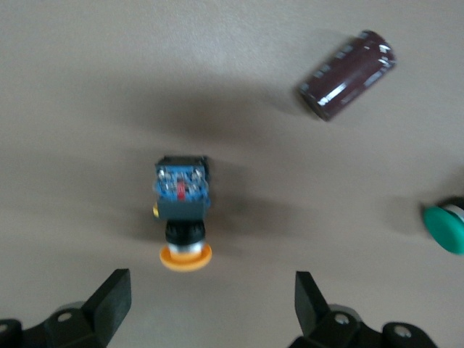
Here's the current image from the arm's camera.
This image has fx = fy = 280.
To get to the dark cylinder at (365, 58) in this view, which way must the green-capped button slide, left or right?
left
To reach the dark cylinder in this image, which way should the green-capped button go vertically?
up
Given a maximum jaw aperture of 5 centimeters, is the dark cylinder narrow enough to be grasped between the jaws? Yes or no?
yes
